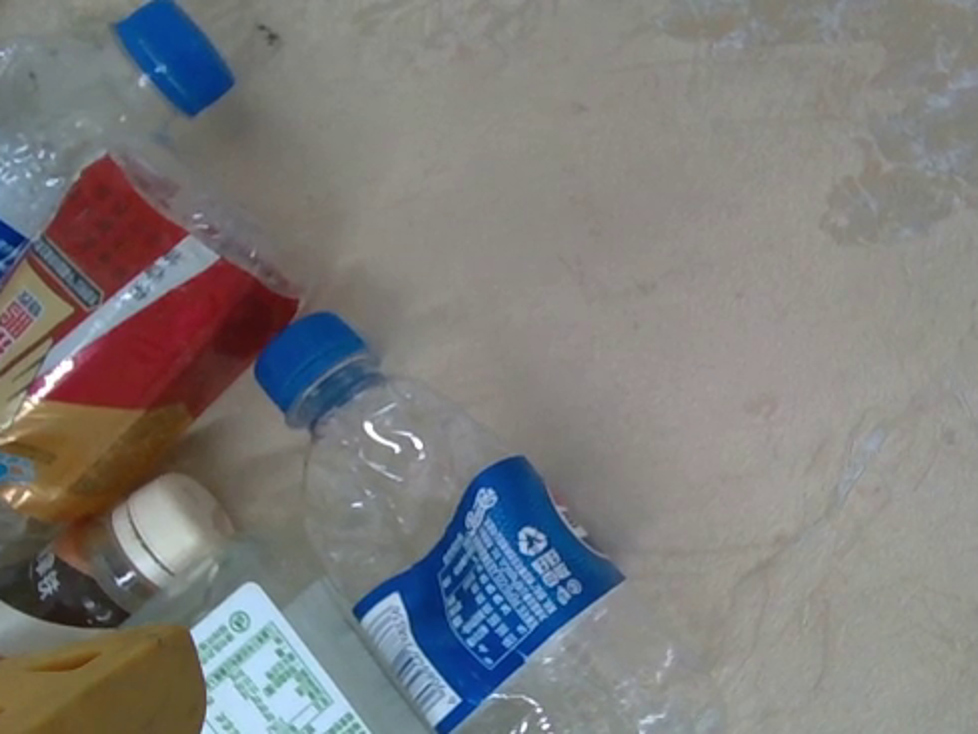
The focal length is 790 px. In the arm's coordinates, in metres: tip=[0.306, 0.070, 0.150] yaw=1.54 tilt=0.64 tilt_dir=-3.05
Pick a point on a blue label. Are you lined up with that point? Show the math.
Blue label: at (492, 606)
Where the gripper would land if lowered straight down: (634, 584)
Offset right in the picture ≈ -0.032 m
Offset up in the picture ≈ -0.004 m
Picture right, in the arm's axes = (cos(yaw), sin(yaw)) = (cos(1.54), sin(1.54)) = (0.031, 1.000)
Picture up, in the arm's axes = (-sin(yaw), cos(yaw)) = (-1.000, 0.031)
Move = offset right × picture right + offset up × picture up = -0.032 × (0.031, 1.000) + (-0.004) × (-1.000, 0.031) = (0.003, -0.032) m
Target = tip + move = (0.306, 0.070) + (0.003, -0.032) = (0.309, 0.038) m
Length of the move = √(0.003² + (-0.032)²) = 0.032 m
Lined up (within 0.02 m)? 0.032 ≥ 0.02, so no
